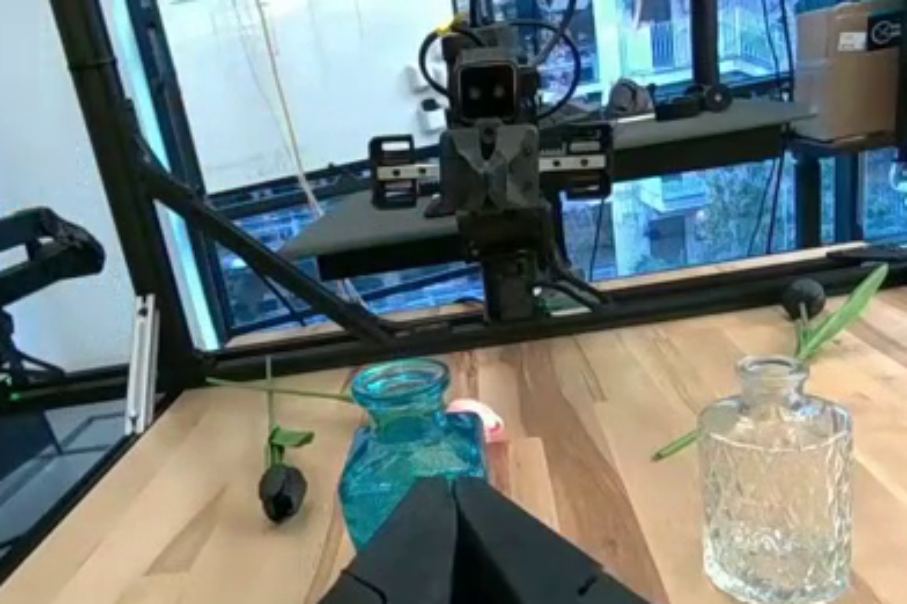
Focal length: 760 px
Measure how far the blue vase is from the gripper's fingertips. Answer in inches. 9.0
